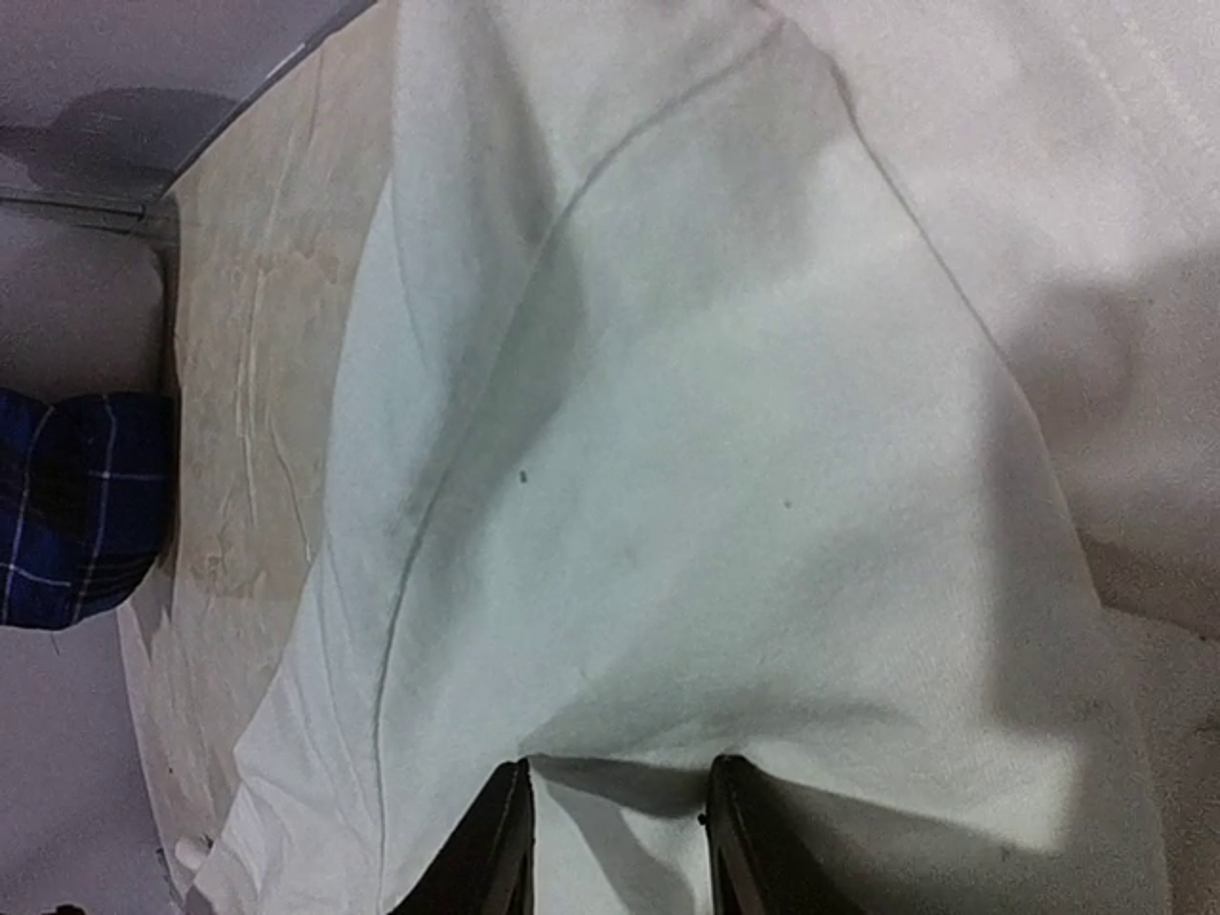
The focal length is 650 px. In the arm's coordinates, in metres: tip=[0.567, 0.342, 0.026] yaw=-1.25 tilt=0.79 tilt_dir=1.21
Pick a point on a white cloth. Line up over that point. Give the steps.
White cloth: at (692, 485)
Spot straight below the gripper: (664, 764)
Offset right in the picture: about 0.006 m
Offset up in the picture: about 0.047 m
Picture right, in the arm's axes = (cos(yaw), sin(yaw)) = (cos(-1.25), sin(-1.25)) = (0.315, -0.949)
Picture up, in the arm's axes = (-sin(yaw), cos(yaw)) = (0.949, 0.315)
Move = offset right * picture right + offset up * picture up = 0.006 * (0.315, -0.949) + 0.047 * (0.949, 0.315) = (0.046, 0.009) m
Goal = tip + move = (0.567, 0.342) + (0.046, 0.009) = (0.613, 0.351) m
Distance to move = sqrt(0.046^2 + 0.009^2) = 0.047 m
Lined up to begin with (within 0.02 m)? 0.047 >= 0.02, so no
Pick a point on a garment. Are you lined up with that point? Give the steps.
Garment: at (86, 462)
Spot straight below the gripper: (664, 764)
Offset right in the picture: about -0.301 m
Offset up in the picture: about 0.061 m
Picture right, in the arm's axes = (cos(yaw), sin(yaw)) = (cos(-1.25), sin(-1.25)) = (0.315, -0.949)
Picture up, in the arm's axes = (-sin(yaw), cos(yaw)) = (0.949, 0.315)
Move = offset right * picture right + offset up * picture up = -0.301 * (0.315, -0.949) + 0.061 * (0.949, 0.315) = (-0.037, 0.305) m
Goal = tip + move = (0.567, 0.342) + (-0.037, 0.305) = (0.530, 0.647) m
Distance to move = sqrt((-0.037)^2 + 0.305^2) = 0.307 m
Lined up (within 0.02 m)? 0.307 >= 0.02, so no
